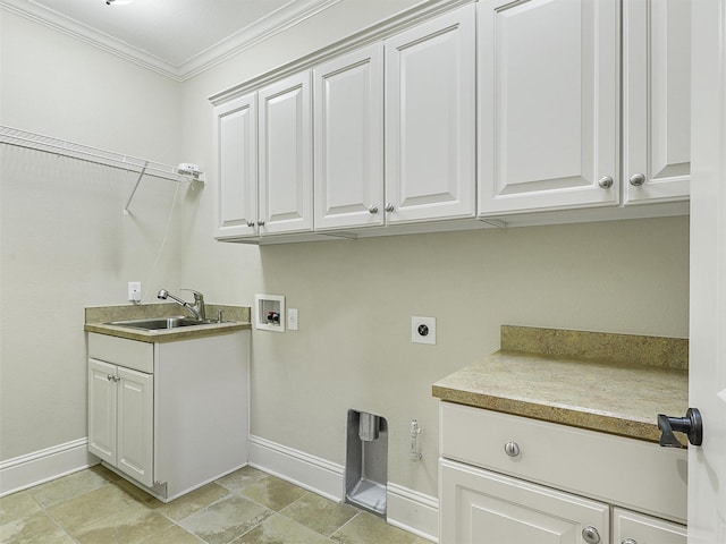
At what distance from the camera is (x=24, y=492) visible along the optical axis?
2.20m

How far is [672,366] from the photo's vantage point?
1334 mm

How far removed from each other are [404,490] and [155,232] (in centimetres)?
229

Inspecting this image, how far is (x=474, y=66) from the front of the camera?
4.54 feet

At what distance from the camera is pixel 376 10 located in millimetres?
2031

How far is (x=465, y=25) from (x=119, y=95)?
236 cm

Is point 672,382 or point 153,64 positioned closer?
point 672,382

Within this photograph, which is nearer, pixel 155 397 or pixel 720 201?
pixel 720 201

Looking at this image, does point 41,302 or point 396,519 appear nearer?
point 396,519

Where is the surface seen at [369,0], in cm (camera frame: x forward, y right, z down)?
(206, 3, -136)

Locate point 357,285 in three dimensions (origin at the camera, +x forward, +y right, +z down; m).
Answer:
(2.09, -0.03, 0.07)

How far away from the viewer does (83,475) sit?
94.3 inches

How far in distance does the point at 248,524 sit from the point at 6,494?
1368mm

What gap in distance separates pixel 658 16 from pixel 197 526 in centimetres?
254

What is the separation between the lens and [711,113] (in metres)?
0.62

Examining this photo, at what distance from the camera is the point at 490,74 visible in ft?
4.43

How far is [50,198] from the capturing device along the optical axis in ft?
7.78

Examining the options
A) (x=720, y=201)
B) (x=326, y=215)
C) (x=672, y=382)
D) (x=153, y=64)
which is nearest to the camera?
(x=720, y=201)

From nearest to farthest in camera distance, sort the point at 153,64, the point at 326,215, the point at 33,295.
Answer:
the point at 326,215
the point at 33,295
the point at 153,64

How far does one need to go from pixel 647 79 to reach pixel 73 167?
2852 millimetres

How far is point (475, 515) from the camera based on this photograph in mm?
1096

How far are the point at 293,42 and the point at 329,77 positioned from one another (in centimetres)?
82

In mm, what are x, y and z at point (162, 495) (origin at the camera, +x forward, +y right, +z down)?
(2115, -1031, 1153)
